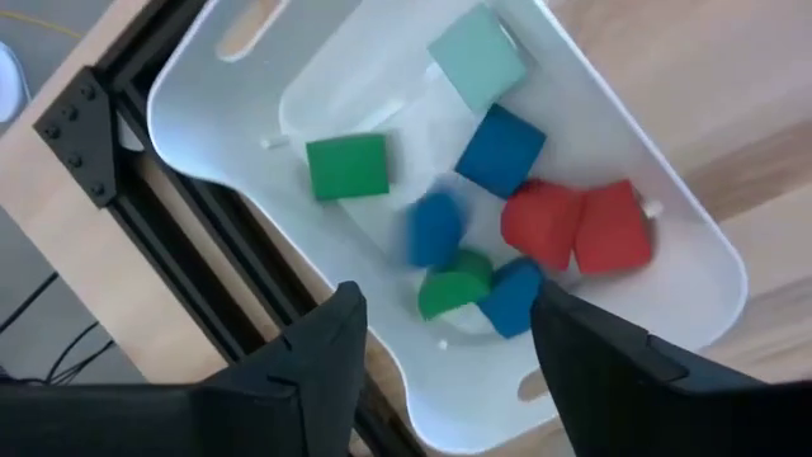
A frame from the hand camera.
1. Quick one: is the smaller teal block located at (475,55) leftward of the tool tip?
no
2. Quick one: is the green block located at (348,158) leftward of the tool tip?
yes
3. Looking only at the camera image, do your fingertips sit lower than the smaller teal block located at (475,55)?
yes
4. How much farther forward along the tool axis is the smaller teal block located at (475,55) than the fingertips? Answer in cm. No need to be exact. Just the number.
11
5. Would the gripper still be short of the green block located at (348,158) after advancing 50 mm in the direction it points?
yes
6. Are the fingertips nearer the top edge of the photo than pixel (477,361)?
yes
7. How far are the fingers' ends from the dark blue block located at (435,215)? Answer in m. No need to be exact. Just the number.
0.11
